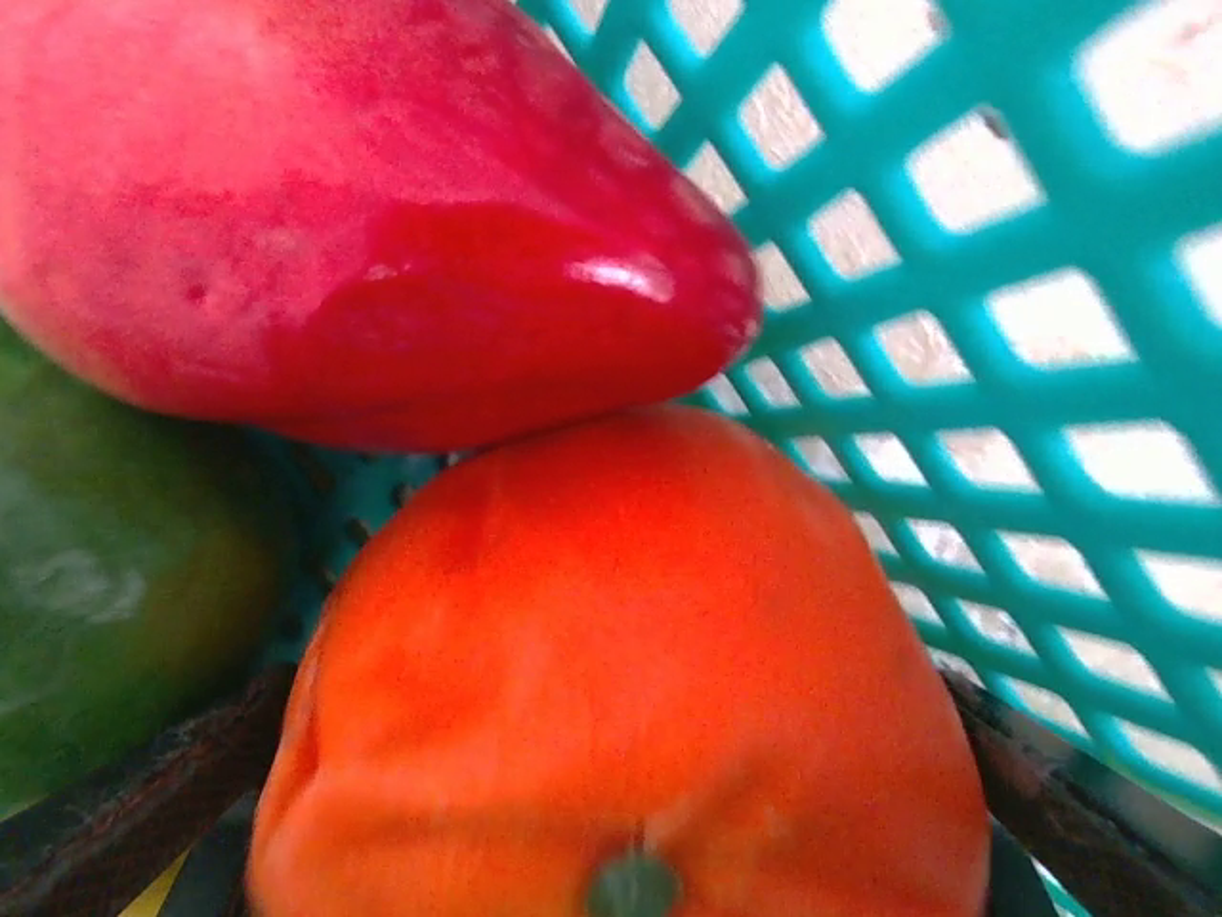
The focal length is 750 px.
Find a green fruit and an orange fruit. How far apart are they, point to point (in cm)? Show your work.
Green fruit: at (142, 520), depth: about 8.2 cm
Orange fruit: at (621, 640), depth: about 6.6 cm
Gap in the image plane: about 5.3 cm
Depth gap = 8.2 - 6.6 = 1.6 cm
Distance = sqrt(gap in the image plane^2 + depth gap^2) = sqrt(5.3^2 + 1.6^2) = 5.5 cm
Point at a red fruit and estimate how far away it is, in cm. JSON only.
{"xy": [367, 224], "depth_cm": 5.8}
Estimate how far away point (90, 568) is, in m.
0.078
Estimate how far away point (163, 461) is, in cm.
8.5
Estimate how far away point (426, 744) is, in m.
0.064
